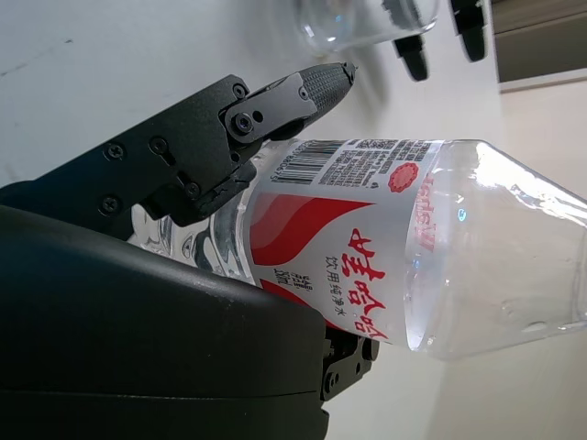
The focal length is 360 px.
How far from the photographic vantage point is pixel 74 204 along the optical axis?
2.67 inches

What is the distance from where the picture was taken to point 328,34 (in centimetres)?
27.9

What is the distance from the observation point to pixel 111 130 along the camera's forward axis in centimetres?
17.4

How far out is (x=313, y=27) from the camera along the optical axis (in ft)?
0.910

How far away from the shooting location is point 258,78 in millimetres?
247

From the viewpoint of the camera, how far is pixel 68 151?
6.33 inches
